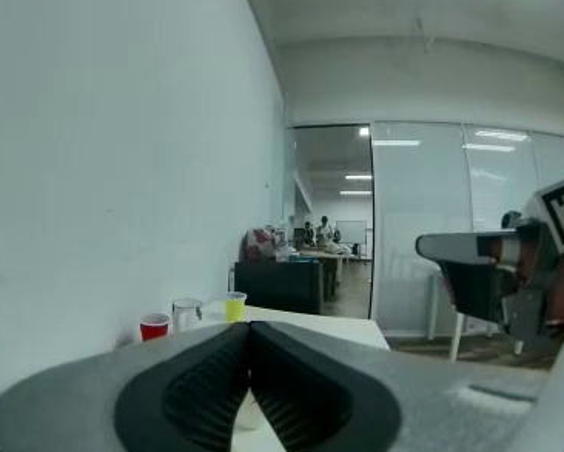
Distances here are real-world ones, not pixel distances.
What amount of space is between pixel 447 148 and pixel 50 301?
10.643 ft

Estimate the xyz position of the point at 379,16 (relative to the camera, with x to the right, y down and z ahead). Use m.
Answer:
(1.141, -2.236, 1.940)

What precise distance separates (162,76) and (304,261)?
911mm

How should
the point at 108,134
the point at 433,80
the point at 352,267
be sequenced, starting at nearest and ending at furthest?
the point at 108,134
the point at 433,80
the point at 352,267

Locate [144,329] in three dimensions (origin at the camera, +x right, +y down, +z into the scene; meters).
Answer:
(-0.292, 0.230, 0.432)

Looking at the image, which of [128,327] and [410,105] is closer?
[128,327]

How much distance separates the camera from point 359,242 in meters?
3.51

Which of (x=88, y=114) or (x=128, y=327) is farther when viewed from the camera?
(x=128, y=327)

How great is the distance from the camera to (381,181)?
246.9 cm

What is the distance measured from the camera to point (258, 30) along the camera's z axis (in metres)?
1.36

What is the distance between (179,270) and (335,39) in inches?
123.99

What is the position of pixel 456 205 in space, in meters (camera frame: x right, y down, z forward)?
(1.954, -0.201, 2.340)

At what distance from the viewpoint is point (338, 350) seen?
0.09m

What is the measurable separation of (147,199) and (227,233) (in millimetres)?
518

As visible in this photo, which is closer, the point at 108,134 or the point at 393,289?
the point at 108,134

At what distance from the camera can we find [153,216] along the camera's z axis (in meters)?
0.55

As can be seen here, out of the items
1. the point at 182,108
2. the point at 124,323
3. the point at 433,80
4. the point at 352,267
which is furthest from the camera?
the point at 352,267

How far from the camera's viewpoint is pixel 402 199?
2435 millimetres

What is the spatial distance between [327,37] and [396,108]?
3.834ft

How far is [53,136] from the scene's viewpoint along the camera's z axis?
10.51 inches

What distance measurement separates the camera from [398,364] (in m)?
0.07

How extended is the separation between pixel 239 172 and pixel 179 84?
57.4 centimetres

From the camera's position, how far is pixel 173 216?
2.089ft
